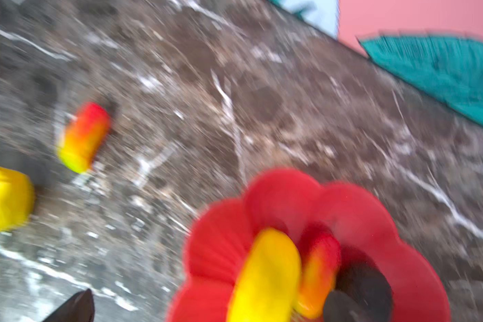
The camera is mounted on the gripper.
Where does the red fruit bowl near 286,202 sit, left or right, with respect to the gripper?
Right
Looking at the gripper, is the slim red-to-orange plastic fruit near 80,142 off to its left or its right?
Left
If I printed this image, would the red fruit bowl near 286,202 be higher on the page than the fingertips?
Yes
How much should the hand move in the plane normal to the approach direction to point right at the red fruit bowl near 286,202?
90 millimetres to the right and 58 millimetres down
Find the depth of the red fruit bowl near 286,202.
Around 257 millimetres
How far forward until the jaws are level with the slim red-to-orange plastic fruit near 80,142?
Around 188 millimetres
